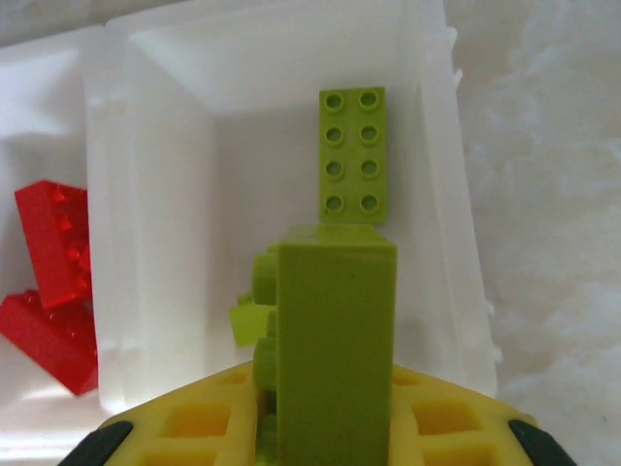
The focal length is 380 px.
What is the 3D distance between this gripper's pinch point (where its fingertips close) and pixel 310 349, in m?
0.034

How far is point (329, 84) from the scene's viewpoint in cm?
18.3

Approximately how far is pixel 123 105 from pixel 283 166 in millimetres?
86

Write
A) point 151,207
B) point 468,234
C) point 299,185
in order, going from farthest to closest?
point 299,185 > point 151,207 > point 468,234

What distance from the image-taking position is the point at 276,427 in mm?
72

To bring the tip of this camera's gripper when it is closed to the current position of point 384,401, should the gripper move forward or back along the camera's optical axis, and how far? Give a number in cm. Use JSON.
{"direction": "back", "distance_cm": 3.0}

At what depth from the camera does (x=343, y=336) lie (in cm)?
6.3

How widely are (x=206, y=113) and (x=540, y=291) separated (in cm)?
18.8

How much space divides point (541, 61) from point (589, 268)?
103mm

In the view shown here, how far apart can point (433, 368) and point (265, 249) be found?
0.102 metres

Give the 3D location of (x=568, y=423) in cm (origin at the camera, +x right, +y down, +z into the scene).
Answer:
(11.9, 8.6, 17.4)

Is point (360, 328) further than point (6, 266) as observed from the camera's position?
No

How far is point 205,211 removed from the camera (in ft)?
0.610

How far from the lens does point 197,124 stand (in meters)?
0.185

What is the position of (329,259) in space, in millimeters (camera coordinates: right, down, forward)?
(3, 4, 61)

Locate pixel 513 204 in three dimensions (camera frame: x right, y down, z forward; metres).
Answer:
(0.099, -0.016, 0.185)

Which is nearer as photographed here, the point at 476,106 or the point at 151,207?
the point at 151,207

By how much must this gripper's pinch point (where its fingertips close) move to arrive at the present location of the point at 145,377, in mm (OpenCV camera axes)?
(-57, 13, 36)

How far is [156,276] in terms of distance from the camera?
5.52 inches

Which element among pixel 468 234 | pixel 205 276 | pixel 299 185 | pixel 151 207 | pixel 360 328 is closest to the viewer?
pixel 360 328

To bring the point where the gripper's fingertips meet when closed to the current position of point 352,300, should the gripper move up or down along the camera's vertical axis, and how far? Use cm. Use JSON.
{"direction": "up", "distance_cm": 2.5}

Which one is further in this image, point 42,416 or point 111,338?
point 42,416

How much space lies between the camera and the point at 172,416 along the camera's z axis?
2.70 inches

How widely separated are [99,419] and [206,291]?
76 mm

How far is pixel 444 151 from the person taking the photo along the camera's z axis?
4.65 inches

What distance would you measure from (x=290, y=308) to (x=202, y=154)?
146 millimetres

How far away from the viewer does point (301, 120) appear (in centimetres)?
20.5
